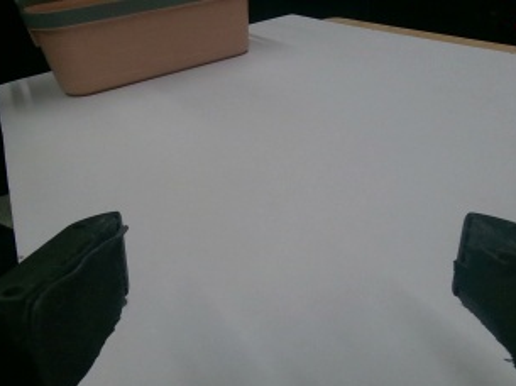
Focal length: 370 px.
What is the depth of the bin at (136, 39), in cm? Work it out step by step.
Physical size ~ 23.7 cm
Opposite edges: (41, 48), (247, 48)
Apparent size = 247 - 41 = 206 px
Depth = focal length * physical size / apparent size = 370 * 23.7 / 206 = 42.6 cm
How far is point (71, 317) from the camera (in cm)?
6.7
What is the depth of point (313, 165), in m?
0.260
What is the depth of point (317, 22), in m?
0.615
